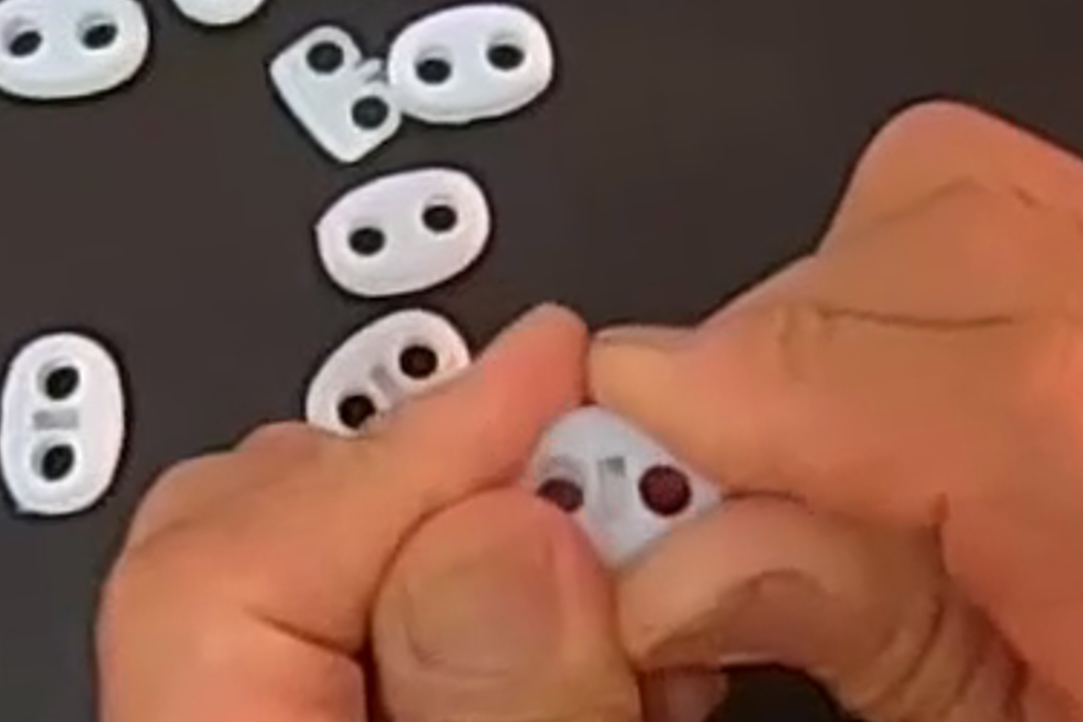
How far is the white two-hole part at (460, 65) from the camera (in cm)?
28.7
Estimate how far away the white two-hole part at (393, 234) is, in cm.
27.9
